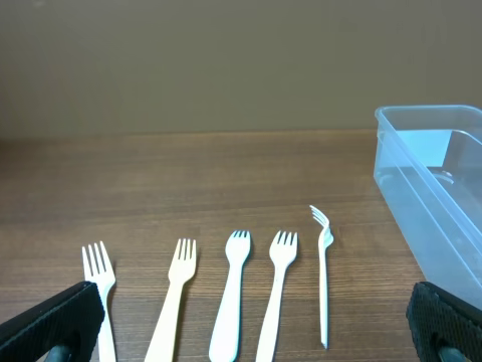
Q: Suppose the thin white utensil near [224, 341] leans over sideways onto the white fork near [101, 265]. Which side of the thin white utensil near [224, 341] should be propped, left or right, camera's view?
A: left
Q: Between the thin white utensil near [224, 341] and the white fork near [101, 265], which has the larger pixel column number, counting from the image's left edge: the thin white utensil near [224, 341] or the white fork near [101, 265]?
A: the thin white utensil
